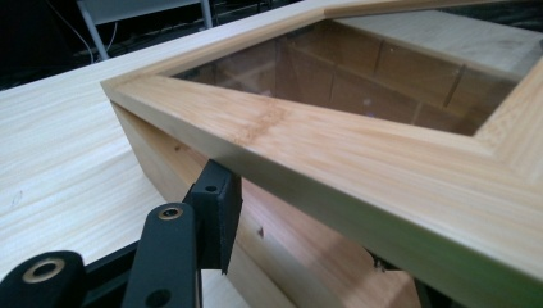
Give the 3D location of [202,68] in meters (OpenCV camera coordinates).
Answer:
(-0.057, -0.070, 0.229)

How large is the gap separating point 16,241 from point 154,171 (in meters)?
0.112

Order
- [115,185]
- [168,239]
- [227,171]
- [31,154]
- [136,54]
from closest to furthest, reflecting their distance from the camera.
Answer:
[168,239] → [227,171] → [115,185] → [31,154] → [136,54]

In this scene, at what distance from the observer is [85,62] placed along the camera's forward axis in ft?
6.286

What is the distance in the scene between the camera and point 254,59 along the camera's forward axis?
256 mm

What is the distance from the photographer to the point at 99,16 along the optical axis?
1.748 meters

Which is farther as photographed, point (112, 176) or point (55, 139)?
point (55, 139)

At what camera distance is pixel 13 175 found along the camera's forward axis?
0.244 meters

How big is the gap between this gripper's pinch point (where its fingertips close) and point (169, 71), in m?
0.149

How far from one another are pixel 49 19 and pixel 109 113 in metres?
1.687

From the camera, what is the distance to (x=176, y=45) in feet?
1.470

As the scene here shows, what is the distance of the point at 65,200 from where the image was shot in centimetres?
22.1

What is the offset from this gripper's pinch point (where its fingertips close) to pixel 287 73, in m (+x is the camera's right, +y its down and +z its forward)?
(0.006, -0.085, 0.154)

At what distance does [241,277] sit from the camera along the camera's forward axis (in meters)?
0.141

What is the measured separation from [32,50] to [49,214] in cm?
178.4

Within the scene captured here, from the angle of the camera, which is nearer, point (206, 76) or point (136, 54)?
point (206, 76)

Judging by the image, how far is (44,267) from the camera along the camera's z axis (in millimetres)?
62

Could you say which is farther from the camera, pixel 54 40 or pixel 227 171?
pixel 54 40

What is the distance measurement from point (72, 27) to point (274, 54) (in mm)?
2244

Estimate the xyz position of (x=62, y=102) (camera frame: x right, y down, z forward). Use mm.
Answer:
(-252, -63, 332)

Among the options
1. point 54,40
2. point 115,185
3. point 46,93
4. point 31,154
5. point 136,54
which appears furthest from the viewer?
point 54,40

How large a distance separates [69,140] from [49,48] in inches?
67.80

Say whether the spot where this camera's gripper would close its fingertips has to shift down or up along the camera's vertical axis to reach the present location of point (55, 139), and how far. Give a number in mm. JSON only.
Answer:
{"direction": "up", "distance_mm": 23}

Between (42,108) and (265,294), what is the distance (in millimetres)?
351

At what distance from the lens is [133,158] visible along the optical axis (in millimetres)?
256

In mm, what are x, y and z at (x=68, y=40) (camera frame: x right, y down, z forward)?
(-1425, -797, 1933)

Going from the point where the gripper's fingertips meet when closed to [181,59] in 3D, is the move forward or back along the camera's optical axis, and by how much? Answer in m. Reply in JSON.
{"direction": "forward", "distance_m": 0.107}
